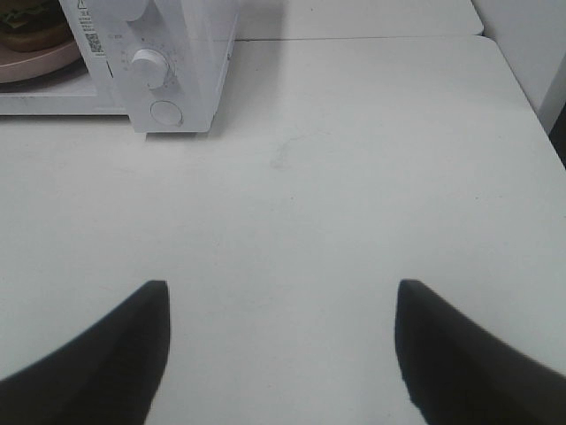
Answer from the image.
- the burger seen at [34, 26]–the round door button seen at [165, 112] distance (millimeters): 236
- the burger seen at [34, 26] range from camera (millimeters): 580
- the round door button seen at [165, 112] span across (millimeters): 35
